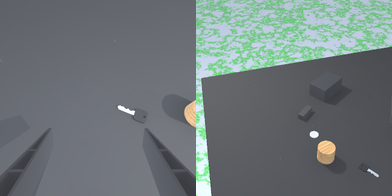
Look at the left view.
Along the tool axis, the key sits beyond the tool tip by 0.120 meters.
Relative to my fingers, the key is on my right.
